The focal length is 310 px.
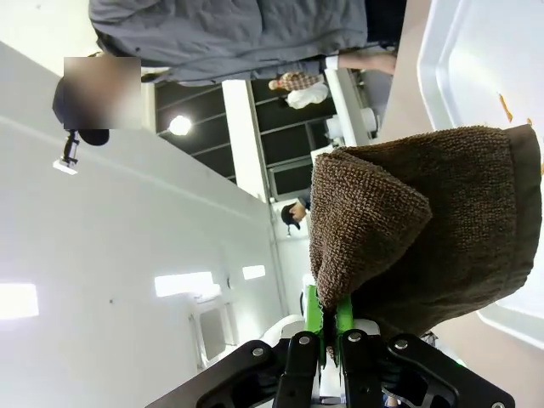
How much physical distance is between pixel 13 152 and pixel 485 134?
6.547ft

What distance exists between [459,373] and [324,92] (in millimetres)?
5660

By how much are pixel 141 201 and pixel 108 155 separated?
0.52 meters

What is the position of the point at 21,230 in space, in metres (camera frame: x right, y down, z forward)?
(-1.351, 0.097, 1.324)

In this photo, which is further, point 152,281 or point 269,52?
point 152,281

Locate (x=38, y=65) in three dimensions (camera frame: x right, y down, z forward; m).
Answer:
(-1.576, -1.021, 1.537)

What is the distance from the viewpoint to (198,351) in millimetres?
2718

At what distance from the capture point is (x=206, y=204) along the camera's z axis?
3.75 m

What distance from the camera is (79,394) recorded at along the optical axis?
53.72 inches

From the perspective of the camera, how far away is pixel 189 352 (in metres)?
2.58

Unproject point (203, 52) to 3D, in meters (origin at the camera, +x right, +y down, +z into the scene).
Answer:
(-0.130, -0.327, 0.564)

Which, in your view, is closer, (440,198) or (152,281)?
(440,198)

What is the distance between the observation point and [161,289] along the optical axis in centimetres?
250.5

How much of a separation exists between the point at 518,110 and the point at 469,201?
18.5 centimetres

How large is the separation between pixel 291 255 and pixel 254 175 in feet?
5.41

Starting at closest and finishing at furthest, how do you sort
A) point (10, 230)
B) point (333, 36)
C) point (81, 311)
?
1. point (333, 36)
2. point (10, 230)
3. point (81, 311)

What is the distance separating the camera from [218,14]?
19.04 inches

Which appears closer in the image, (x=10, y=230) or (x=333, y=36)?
(x=333, y=36)

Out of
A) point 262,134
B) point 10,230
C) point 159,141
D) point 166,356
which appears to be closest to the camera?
point 10,230

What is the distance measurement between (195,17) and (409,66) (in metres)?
0.40

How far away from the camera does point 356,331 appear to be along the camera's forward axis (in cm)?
9.9

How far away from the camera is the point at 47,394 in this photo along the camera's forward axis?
115.3 cm

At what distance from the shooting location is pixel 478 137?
10.6cm
